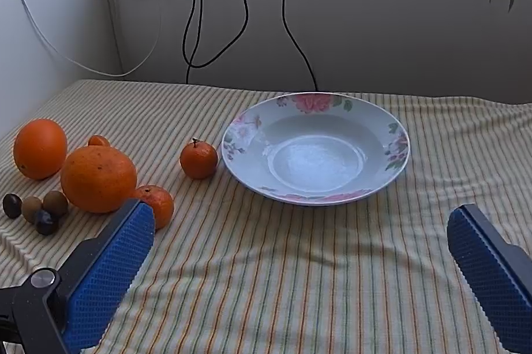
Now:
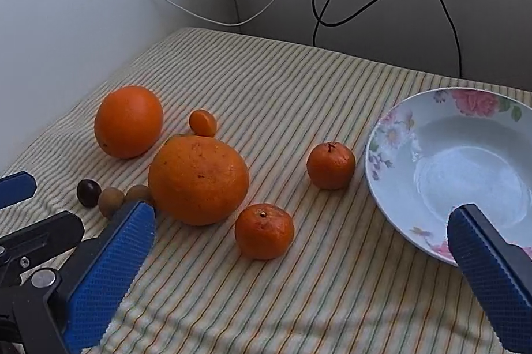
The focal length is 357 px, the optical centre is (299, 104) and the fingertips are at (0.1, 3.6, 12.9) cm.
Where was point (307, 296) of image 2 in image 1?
[188, 249]
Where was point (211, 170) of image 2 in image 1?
[107, 164]
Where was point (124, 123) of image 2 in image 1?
[38, 147]
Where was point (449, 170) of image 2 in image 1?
[294, 153]
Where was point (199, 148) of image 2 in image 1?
[97, 150]
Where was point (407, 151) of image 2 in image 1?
[257, 142]
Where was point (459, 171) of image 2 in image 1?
[303, 153]
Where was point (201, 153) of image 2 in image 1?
[98, 153]
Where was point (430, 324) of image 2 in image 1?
[290, 257]
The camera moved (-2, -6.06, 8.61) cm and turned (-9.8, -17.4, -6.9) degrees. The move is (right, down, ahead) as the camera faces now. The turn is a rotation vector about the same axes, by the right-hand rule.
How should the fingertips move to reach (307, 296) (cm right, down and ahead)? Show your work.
In image 1: (188, 249)
Lens distortion: significant, but it mostly cancels in the depth
Corrected for the turn = (188, 249) rotated by (9.8, 17.4, 6.9) degrees = (291, 170)
Shift in y = 170 - 296 = -126 px
Pixels from centre = 170 - 104 = 66 px
Depth = (focal length · move down - pixels from centre · move ahead) / shift = (357 · (-6.06) - 66 · 8.61) / (-126) = (-2163.42 - 568.26) / (-126) = -2731.68 / (-126) = 21.7 cm
Right of the camera ≈ 0.6 cm
Down from the camera ≈ 13.0 cm
Offset = (right, down, depth) - fingertips = (0.6, 13.0, 21.7) - (0.1, 3.6, 12.9) = (0.5, 9.4, 8.8) cm
Between the fingers? no
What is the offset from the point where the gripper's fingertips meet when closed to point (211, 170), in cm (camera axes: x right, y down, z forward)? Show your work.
In image 1: (107, 164)
Lens distortion: significant, but it mostly cancels in the depth
Corrected for the turn = (107, 164) rotated by (9.8, 17.4, 6.9) degrees = (230, 84)
Shift in y = 84 - 170 = -86 px
Pixels from centre = 84 - 104 = -20 px
Depth = (focal length · move down - pixels from centre · move ahead) / shift = (357 · (-6.06) - (-20) · 8.61) / (-86) = (-2163.42 - (-172.2)) / (-86) = -1991.22 / (-86) = 23.2 cm
Right of the camera ≈ -5.9 cm
Down from the camera ≈ 4.4 cm
Offset = (right, down, depth) - fingertips = (-5.9, 4.4, 23.2) - (0.1, 3.6, 12.9) = (-6.0, 0.8, 10.3) cm
Between the fingers? no
